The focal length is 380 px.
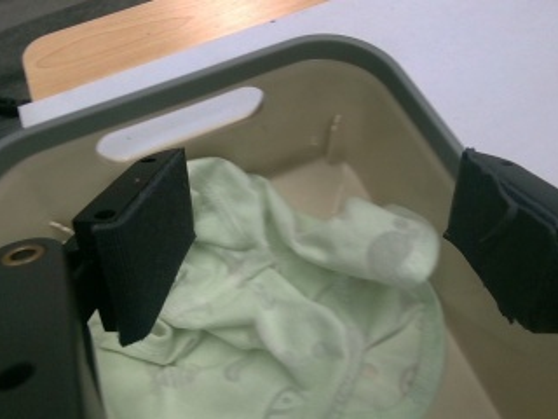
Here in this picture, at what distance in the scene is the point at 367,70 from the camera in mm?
173

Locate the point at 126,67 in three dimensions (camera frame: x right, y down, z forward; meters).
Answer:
(-0.128, -0.120, 0.323)

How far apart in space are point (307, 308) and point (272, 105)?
10.3 centimetres

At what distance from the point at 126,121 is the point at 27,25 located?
145.8cm

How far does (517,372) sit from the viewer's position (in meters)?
0.156

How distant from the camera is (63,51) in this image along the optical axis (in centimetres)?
33.6

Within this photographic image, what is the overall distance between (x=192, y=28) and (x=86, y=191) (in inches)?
8.17

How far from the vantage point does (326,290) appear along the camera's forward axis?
0.193 meters

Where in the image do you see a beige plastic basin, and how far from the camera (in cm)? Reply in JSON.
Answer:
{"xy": [414, 96], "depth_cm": 15.5}

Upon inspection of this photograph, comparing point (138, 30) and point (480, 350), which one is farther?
point (138, 30)

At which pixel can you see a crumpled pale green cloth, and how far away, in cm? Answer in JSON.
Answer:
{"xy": [293, 306], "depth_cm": 17.6}

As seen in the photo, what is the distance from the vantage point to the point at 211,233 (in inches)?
8.12

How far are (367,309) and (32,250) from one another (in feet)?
0.494

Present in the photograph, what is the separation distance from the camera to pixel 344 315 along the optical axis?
0.188 meters

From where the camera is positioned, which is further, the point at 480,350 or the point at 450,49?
the point at 450,49

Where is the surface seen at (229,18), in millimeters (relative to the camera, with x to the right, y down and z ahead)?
(-44, -170, 338)

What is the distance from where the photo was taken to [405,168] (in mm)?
178

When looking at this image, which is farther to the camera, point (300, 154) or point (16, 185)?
point (300, 154)

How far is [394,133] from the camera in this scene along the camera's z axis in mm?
176
